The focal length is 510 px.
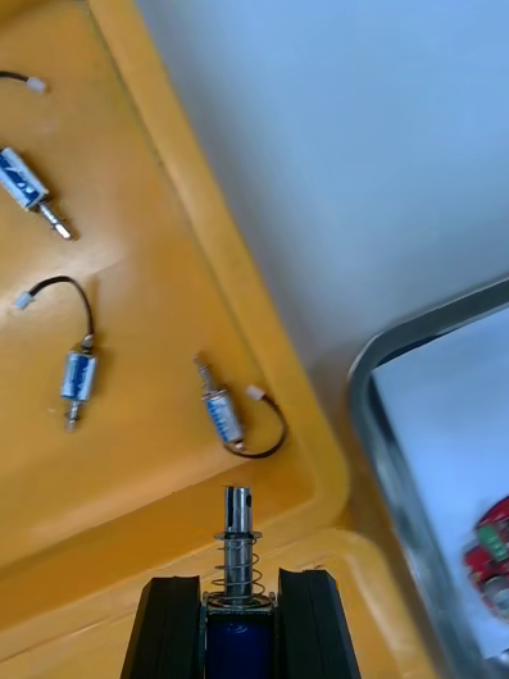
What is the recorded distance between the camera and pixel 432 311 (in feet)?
0.843

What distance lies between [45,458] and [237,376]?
0.414 ft

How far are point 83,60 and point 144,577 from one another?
10.33 inches

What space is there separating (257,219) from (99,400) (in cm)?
13.7

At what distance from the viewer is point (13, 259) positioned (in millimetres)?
276

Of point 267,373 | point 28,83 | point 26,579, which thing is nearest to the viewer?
point 267,373

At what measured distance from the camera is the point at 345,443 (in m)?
0.296

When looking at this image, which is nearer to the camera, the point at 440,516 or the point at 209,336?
the point at 209,336

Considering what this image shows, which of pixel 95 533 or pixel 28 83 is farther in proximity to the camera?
pixel 95 533

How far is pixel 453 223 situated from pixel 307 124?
0.312ft

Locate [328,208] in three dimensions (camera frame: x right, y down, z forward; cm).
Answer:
(4.0, -7.1, 27.5)

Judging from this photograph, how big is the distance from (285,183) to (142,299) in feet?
0.328

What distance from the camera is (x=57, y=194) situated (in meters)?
0.270

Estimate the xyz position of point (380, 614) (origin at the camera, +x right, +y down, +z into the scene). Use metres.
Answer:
(0.062, 0.135, 0.245)

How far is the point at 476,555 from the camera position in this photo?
309mm

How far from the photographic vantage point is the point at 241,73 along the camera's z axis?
0.263m

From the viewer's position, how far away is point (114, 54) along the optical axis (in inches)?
7.87

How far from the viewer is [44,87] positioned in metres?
0.258

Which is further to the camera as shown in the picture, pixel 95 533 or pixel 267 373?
pixel 95 533

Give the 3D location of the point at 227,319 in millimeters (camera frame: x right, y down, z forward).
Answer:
(-15, -11, 283)

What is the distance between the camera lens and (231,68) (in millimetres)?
262

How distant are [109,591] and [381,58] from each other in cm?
30.2

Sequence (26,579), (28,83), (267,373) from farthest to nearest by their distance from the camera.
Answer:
(26,579)
(28,83)
(267,373)
